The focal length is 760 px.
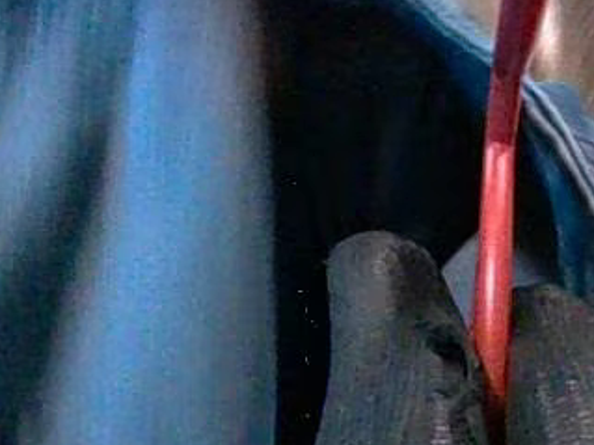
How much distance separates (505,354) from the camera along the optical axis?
0.243 feet

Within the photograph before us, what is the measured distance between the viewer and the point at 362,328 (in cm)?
7.5

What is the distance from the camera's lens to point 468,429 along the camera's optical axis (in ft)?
0.202

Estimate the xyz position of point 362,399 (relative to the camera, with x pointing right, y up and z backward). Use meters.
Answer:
(0.006, -0.015, -0.065)

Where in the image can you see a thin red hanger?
[524, 40]

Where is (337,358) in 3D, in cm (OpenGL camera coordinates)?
(0.4, -1.3, -7.4)

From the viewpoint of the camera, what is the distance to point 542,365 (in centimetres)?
7.0

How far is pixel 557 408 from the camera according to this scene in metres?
0.065

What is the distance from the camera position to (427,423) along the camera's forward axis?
0.061 m

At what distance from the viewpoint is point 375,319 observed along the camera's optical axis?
0.075 m

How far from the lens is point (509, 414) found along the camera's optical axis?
0.067 m
